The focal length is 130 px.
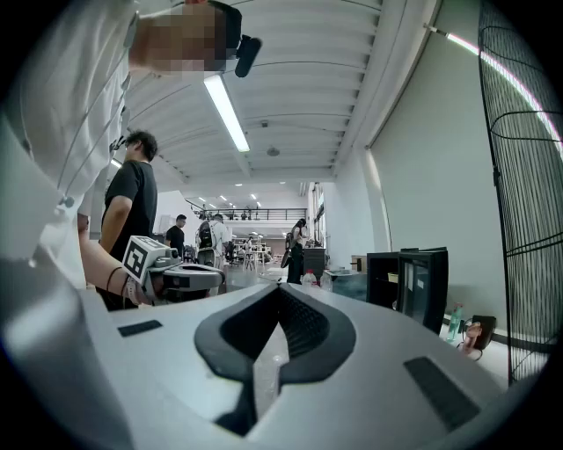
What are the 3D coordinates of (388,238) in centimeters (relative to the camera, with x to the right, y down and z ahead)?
(133.6, 22.1, 139.9)

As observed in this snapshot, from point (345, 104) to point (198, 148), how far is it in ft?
8.992

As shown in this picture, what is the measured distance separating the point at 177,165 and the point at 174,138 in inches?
40.38

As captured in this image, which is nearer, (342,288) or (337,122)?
(342,288)

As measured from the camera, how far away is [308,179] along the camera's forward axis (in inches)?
116.88

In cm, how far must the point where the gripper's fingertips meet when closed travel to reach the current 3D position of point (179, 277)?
19.4

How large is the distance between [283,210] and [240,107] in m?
4.652

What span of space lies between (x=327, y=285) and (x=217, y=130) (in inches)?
114.81

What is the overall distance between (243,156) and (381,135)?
2.410 m

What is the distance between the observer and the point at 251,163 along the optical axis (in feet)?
9.312

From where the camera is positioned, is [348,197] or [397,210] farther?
[348,197]

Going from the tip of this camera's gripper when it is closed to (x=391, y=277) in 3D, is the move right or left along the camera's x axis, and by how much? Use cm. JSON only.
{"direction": "right", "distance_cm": 64.8}

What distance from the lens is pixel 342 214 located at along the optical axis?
8.277 ft

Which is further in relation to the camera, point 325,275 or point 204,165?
point 204,165

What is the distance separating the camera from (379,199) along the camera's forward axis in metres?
1.535

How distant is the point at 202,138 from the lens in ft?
6.616

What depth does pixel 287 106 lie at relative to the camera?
4.965ft

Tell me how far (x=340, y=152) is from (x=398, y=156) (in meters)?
1.227

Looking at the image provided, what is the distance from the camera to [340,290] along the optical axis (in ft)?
4.304

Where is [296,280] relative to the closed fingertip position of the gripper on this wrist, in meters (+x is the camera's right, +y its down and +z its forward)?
(0.340, 1.273, 2.679)

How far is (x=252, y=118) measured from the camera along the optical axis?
1692 mm

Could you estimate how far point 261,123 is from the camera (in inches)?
70.61

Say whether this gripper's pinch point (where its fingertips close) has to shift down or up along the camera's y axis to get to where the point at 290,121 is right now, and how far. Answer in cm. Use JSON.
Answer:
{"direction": "up", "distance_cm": 158.3}

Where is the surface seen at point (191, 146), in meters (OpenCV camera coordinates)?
(-1.825, -1.511, 2.167)

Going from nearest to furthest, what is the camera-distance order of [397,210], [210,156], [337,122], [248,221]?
[397,210], [337,122], [210,156], [248,221]

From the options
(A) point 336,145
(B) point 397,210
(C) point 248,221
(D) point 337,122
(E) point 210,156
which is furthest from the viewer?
(C) point 248,221

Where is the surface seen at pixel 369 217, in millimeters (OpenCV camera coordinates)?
(1136, -46, 1551)
